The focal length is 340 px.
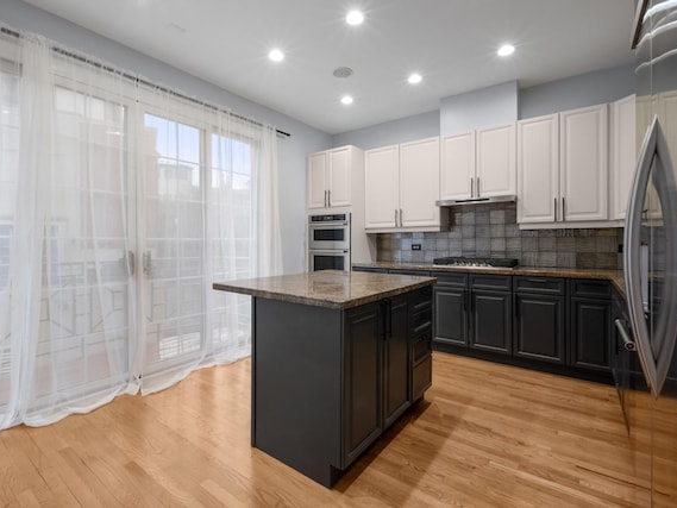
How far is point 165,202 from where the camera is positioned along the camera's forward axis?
2.89 metres

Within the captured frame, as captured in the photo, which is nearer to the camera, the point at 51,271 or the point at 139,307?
the point at 51,271

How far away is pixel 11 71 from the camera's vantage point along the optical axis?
2.07 metres

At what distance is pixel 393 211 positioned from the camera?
4.31m

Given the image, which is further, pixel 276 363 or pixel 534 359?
pixel 534 359

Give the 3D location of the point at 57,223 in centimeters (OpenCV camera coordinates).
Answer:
(-191, -21, 226)

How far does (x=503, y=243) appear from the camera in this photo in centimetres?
390

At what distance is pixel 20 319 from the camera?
207cm

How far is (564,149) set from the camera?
10.8 feet

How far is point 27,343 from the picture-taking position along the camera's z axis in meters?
2.10

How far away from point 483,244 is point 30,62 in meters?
4.25

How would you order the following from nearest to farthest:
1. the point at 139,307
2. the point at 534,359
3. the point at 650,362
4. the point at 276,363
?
the point at 650,362
the point at 276,363
the point at 139,307
the point at 534,359

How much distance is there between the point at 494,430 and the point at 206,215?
113 inches

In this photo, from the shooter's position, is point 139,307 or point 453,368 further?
point 453,368

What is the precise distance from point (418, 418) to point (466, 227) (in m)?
2.48

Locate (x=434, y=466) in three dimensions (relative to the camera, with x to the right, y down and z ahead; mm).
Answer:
(502, 1118, 1834)

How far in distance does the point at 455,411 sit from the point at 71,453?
2.37 meters

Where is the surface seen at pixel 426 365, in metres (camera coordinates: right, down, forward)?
(0.63, 0.80, 2.50)

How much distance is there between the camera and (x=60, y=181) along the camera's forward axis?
2256 mm

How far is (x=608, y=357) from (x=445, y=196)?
2.06m

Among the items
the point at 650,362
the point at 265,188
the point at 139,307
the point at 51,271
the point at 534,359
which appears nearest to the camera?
the point at 650,362

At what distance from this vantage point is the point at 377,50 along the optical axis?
2919 millimetres

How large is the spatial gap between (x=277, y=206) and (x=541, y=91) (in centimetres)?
305
